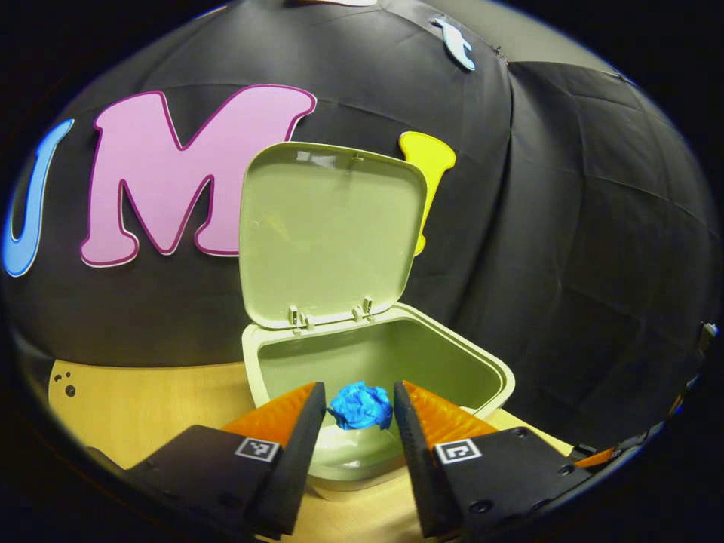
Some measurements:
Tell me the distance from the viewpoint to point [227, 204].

293 millimeters.

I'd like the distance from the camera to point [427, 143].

410 millimeters.

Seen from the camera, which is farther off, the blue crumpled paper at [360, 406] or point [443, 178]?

Point [443, 178].

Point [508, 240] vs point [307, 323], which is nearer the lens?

Point [307, 323].

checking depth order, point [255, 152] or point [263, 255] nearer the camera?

Point [263, 255].

